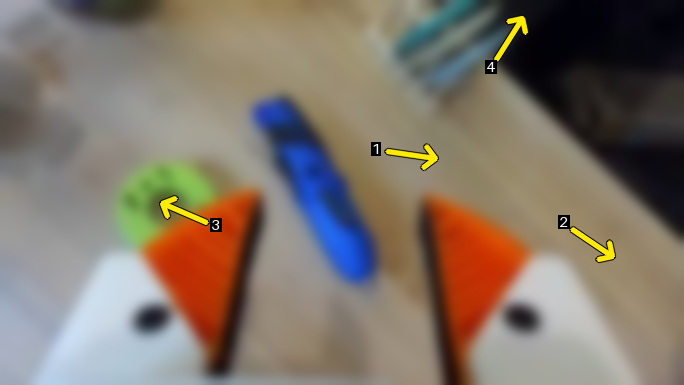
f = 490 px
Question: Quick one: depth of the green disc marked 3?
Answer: 46.5cm

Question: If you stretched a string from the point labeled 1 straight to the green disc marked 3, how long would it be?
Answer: 30.4cm

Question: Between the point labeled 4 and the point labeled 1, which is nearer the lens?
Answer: The point labeled 1

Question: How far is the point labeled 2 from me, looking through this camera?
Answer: 61.2cm

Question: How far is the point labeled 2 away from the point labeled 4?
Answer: 149.1cm

